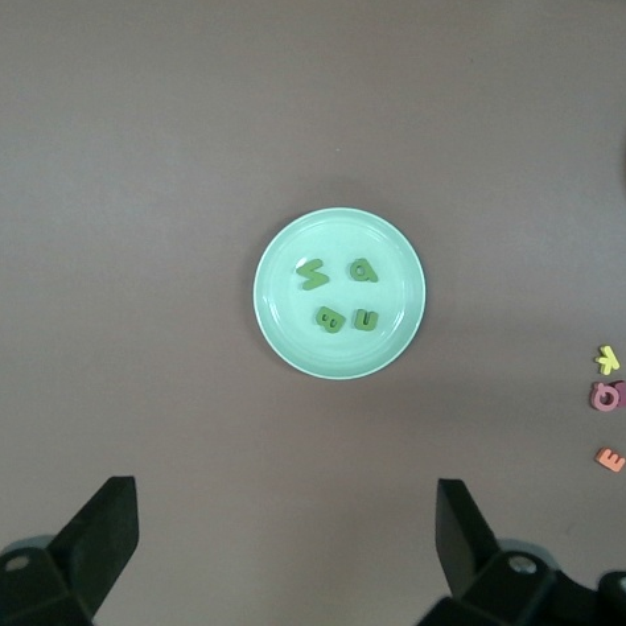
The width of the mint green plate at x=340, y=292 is 19.9 cm.
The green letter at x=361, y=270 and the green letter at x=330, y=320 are 7.0 cm apart.
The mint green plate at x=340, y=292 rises 2.1 cm from the work surface.
